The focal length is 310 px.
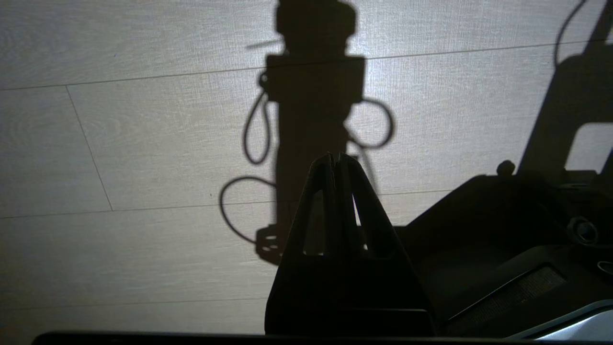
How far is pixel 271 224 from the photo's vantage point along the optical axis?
0.505m

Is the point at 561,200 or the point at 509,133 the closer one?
the point at 561,200

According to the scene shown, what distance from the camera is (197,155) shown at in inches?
18.15

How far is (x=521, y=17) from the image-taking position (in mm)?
379

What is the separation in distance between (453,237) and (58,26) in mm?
635

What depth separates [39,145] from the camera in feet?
1.527

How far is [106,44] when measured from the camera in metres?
0.403

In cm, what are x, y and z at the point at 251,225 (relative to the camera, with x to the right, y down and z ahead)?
(-9.1, 8.2, 50.7)

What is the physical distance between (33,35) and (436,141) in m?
0.558

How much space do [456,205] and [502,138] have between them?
117 mm

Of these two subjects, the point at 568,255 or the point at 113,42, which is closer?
the point at 568,255

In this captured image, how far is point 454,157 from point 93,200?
567 millimetres

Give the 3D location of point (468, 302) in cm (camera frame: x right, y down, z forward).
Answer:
(16.6, 13.1, 32.0)

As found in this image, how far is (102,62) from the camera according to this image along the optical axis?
413 mm

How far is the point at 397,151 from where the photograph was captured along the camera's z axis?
1.480 feet

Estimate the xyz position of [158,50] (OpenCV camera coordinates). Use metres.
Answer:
(-0.195, -0.163, 0.405)

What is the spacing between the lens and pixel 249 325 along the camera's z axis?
605 mm

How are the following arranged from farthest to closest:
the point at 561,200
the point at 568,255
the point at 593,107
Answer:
1. the point at 593,107
2. the point at 561,200
3. the point at 568,255

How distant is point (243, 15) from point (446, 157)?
1.109 feet

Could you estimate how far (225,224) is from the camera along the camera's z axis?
508mm

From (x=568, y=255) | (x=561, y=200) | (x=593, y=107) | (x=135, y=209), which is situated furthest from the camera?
(x=135, y=209)

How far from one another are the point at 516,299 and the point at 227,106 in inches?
15.65

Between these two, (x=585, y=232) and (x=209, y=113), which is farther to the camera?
(x=209, y=113)
